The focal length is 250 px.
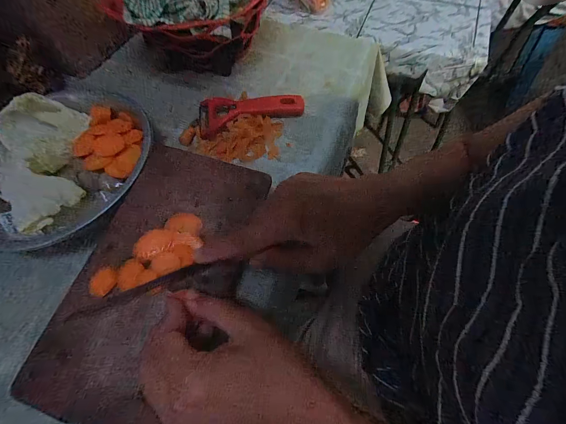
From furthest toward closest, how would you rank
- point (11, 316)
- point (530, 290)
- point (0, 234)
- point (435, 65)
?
point (435, 65) → point (0, 234) → point (11, 316) → point (530, 290)

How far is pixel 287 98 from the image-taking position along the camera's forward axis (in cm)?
34.3

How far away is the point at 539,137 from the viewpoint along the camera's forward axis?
0.608 feet

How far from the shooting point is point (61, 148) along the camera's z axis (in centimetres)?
30.3

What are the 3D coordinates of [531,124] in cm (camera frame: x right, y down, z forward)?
(19.1, -6.8, 19.1)

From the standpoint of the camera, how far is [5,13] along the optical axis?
0.324 metres

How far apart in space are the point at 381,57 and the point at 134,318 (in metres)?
0.538

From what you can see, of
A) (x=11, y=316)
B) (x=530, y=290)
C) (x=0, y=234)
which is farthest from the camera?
(x=0, y=234)

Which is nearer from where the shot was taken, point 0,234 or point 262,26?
point 0,234

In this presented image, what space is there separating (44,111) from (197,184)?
24.3 cm

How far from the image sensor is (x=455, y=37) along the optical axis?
1.476 ft

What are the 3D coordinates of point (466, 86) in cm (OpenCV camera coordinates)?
(33.8, -23.1, 45.9)

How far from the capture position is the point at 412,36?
0.453 m

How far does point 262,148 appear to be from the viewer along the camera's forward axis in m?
0.326

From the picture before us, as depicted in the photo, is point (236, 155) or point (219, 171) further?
point (236, 155)

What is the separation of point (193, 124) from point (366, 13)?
16.46 inches

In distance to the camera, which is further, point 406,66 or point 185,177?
point 406,66

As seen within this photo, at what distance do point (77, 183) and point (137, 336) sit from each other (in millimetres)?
208

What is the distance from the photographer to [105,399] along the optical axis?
0.182 meters

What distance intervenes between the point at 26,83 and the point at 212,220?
0.370 m

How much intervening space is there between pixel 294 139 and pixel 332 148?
5.2 cm

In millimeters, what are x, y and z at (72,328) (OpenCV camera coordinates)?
(-175, 97, 207)

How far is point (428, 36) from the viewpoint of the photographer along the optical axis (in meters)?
0.452
